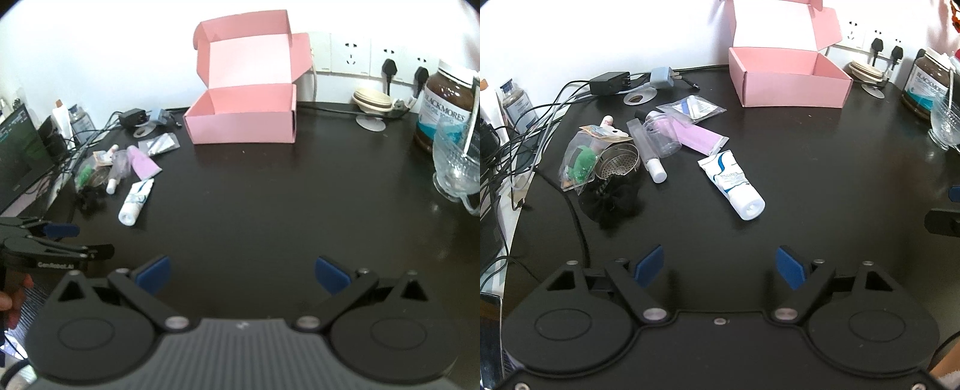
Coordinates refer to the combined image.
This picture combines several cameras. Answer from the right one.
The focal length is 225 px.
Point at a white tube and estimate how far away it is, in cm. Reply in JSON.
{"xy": [732, 185], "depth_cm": 20.1}
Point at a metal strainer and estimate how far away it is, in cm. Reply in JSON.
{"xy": [618, 161], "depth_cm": 23.0}
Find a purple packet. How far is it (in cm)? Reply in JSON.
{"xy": [700, 136], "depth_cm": 25.8}
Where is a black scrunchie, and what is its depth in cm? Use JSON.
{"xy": [612, 201], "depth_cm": 19.2}
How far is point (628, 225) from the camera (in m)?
0.197
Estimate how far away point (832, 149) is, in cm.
25.4
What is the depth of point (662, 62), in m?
0.384
